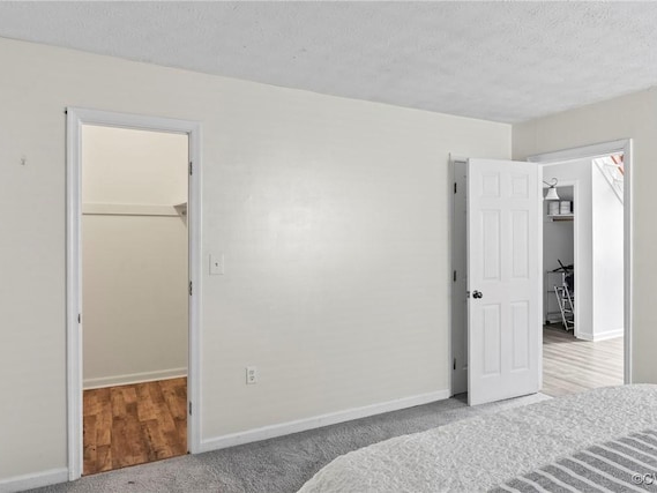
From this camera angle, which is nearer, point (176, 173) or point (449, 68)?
point (449, 68)

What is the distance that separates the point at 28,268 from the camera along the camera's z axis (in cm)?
250

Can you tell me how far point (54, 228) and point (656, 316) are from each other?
12.3 ft

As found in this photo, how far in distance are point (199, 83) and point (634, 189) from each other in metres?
3.00

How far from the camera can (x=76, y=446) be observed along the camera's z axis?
261 centimetres

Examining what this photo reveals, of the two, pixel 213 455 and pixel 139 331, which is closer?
pixel 213 455

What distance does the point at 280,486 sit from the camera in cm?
252

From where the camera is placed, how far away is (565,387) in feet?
13.7

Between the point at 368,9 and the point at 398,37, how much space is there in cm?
34

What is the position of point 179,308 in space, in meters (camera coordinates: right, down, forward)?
(-1.46, 0.61, 4.56)

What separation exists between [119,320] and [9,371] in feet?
6.11

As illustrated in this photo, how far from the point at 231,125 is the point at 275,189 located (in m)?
0.50

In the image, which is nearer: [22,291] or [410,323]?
[22,291]

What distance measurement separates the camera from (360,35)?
7.64ft

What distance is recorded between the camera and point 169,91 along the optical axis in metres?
2.83

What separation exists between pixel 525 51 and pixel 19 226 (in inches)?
113

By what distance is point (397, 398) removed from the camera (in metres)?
3.66

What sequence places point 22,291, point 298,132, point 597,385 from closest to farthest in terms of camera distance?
1. point 22,291
2. point 298,132
3. point 597,385

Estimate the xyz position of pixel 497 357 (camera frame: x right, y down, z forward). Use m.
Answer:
(1.40, 0.92, 3.82)

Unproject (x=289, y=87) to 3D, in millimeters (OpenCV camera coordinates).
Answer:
(-267, -1086, 3164)

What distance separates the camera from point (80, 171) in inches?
104

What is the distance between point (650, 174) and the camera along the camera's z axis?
10.1 feet

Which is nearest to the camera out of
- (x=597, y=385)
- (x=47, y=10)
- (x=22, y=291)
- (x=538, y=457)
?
(x=538, y=457)
